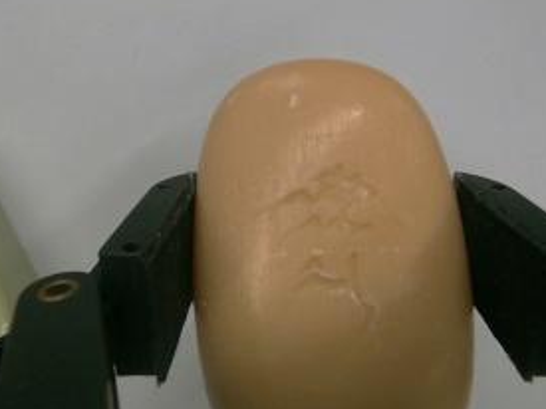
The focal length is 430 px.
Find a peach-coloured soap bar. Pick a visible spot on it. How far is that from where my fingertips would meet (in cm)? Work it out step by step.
Where the fingertips would meet: at (316, 207), depth ≈ 11.4 cm
Peach-coloured soap bar: at (334, 306), depth ≈ 7.3 cm
Ahead = object depth − fingertip depth = 7.3 − 11.4 = -4.1 cm
Right of the fingertips ≈ 0.0 cm
Down from the fingertips ≈ 1.4 cm
Total distance = √(ahead² + right² + down²) = √((-4.1)² + 0.0² + 1.4²) = 4.3 cm
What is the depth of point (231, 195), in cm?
8.3
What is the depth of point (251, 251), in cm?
7.8
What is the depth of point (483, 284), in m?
0.08
